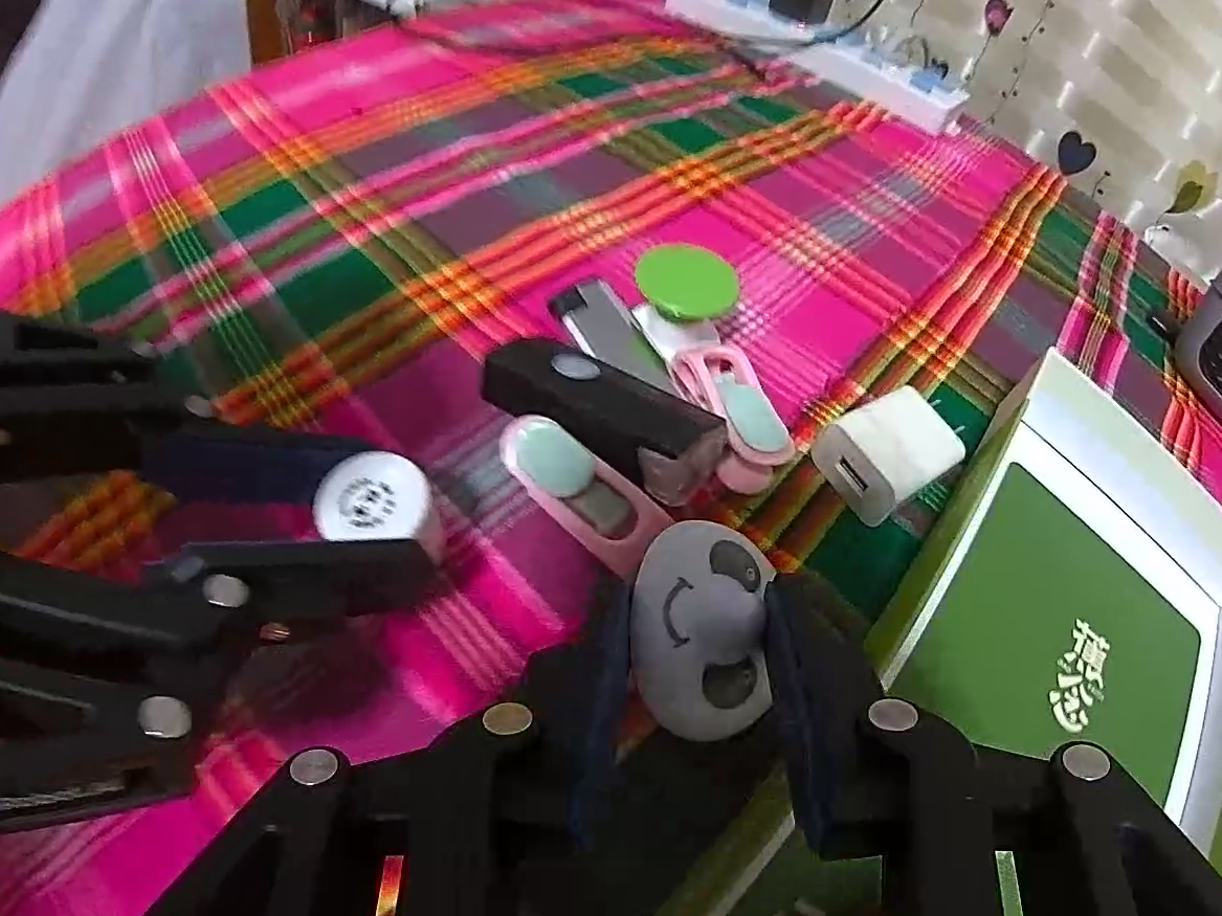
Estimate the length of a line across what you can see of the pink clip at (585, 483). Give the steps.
Real size ≈ 1.8 cm
Edge pixels: (554, 520), (603, 462)
Size in pixels = √((603 − 554)² + (520 − 462)²) = 76 px
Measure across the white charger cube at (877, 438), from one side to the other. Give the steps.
Real size ≈ 3.1 cm
Edge pixels: (855, 409), (917, 491)
Size in pixels = √((917 − 855)² + (491 − 409)²) = 103 px
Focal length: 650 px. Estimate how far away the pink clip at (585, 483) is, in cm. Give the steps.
Distance = focal length × real size ÷ size in pixels = 650 × 1.8 ÷ 76 = 15.4 cm
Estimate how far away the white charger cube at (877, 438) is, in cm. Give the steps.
Distance = focal length × real size ÷ size in pixels = 650 × 3.1 ÷ 103 = 19.6 cm
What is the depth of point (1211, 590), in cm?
20.1
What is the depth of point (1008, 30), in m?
0.52
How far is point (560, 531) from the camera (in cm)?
16.8
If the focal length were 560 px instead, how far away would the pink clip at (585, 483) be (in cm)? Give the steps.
Distance = focal length × real size ÷ size in pixels = 560 × 1.8 ÷ 76 = 13.3 cm
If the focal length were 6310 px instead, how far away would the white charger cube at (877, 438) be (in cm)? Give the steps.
Distance = focal length × real size ÷ size in pixels = 6310 × 3.1 ÷ 103 = 189.9 cm
